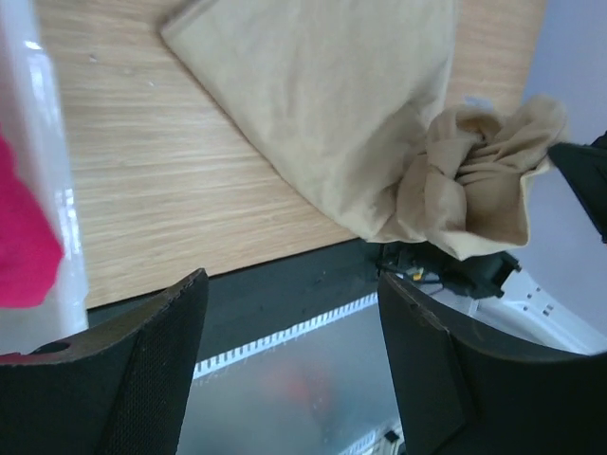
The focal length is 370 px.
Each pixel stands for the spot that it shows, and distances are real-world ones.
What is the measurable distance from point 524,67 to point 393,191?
41.8cm

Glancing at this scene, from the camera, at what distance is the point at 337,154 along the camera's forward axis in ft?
1.362

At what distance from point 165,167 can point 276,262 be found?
0.181 meters

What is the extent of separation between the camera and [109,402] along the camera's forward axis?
71mm

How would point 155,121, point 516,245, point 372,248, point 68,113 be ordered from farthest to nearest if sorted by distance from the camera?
1. point 372,248
2. point 516,245
3. point 155,121
4. point 68,113

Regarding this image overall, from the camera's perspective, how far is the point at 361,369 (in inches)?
25.92

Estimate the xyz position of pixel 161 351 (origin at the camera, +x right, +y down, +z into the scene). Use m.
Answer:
(-0.038, 0.032, 0.098)

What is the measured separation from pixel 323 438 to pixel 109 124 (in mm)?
614

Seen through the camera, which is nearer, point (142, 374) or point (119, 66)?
point (142, 374)

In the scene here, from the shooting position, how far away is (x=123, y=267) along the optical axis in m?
0.347

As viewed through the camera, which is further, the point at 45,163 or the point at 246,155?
the point at 246,155

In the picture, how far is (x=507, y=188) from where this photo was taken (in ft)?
1.156

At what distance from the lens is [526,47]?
0.636 metres

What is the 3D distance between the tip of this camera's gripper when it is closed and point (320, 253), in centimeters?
35.0

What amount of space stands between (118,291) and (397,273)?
16.53 inches

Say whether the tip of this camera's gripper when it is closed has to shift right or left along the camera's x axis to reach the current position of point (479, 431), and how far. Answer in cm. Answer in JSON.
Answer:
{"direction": "right", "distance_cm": 3.7}

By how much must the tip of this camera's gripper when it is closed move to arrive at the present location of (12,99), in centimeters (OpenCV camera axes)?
(-14.2, -8.3, 3.4)

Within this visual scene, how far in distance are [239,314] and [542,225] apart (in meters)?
0.657

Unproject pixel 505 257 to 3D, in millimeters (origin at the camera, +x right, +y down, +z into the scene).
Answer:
(281, 39, 518)

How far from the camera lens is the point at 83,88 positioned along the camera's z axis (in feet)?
0.920

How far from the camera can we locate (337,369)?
0.611m

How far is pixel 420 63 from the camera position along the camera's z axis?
0.437 metres

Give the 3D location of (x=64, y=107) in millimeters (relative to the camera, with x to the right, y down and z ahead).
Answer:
(-180, -92, 277)

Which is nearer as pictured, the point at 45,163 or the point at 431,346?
the point at 431,346

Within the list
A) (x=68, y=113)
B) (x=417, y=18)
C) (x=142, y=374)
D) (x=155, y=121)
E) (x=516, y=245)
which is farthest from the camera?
(x=417, y=18)

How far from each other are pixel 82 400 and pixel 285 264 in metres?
0.407

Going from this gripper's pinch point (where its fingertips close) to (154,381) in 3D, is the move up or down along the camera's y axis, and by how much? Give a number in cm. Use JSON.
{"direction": "down", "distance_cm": 2.0}
